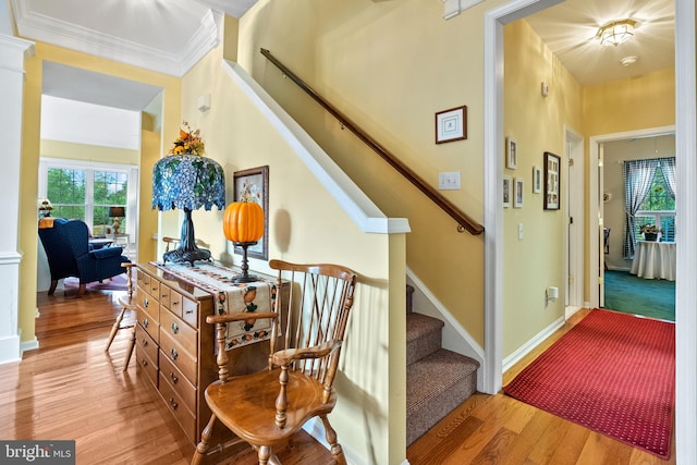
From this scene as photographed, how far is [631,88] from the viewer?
12.8ft

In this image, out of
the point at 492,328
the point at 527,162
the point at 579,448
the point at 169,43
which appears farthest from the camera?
the point at 169,43

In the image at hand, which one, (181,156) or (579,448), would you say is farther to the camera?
(181,156)

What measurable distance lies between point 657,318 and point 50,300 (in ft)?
24.4

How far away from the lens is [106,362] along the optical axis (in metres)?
2.66

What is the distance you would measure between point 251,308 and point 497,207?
1.57m

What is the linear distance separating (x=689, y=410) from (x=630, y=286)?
522 centimetres

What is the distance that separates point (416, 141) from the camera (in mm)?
2531

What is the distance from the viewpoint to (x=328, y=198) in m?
1.71

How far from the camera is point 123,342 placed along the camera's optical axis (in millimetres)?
3074

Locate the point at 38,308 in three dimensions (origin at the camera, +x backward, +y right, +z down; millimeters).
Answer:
(-4133, -3758, 925)

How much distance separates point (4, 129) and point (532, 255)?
174 inches

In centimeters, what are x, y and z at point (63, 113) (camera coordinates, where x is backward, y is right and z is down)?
(-571, -477, -199)

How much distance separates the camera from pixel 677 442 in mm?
1395

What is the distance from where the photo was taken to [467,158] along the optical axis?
2.23 meters

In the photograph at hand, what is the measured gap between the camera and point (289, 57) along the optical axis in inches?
136

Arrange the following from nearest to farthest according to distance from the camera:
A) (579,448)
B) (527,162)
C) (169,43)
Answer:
1. (579,448)
2. (527,162)
3. (169,43)

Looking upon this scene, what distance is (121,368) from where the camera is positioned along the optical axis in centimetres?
255

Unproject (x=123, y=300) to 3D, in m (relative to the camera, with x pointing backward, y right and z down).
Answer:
(-2.74, -1.81, 0.54)

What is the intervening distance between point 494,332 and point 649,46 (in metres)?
3.24

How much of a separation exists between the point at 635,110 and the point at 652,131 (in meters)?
0.31

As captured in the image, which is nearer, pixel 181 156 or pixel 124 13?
pixel 181 156

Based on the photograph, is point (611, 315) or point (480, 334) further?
point (611, 315)
